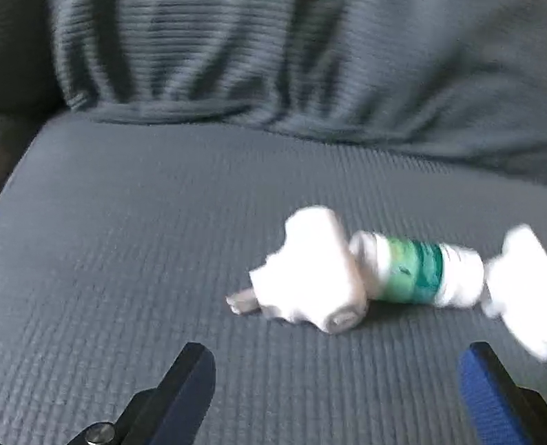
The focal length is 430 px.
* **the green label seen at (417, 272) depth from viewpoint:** 226 mm.
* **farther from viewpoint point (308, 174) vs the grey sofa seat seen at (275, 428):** Point (308, 174).
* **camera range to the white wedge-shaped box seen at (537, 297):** 214 mm.
